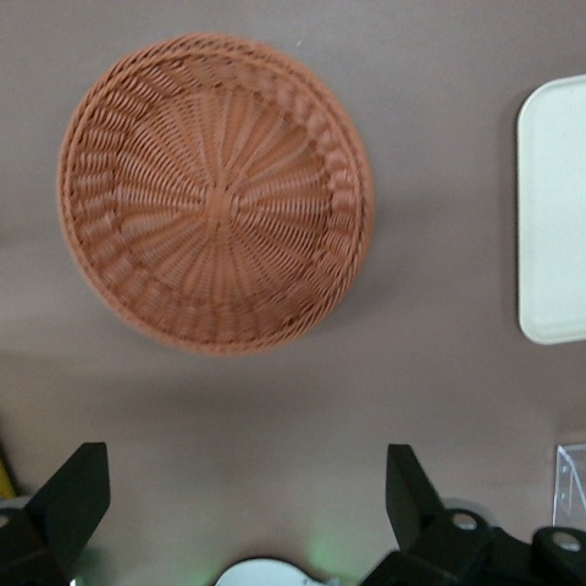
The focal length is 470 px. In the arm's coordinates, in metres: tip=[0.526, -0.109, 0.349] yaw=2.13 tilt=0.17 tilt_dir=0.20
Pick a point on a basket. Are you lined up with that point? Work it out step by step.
Basket: pixel (216, 188)
Where the gripper would land: (291, 246)
Gap right in the picture ≈ -0.074 m
Gap up in the picture ≈ 0.058 m
Picture right, in the arm's axes = (cos(yaw), sin(yaw)) = (cos(2.13), sin(2.13)) = (-0.531, 0.848)
Picture up, in the arm's axes = (-sin(yaw), cos(yaw)) = (-0.848, -0.531)
Move = gap right × picture right + gap up × picture up = -0.074 × (-0.531, 0.848) + 0.058 × (-0.848, -0.531) = (-0.010, -0.094) m
New position = tip + move = (0.526, -0.109) + (-0.010, -0.094) = (0.516, -0.203) m
Length of the move = √((-0.010)² + (-0.094)²) = 0.095 m
Lined up (within 0.02 m)? 0.095 ≥ 0.02, so no
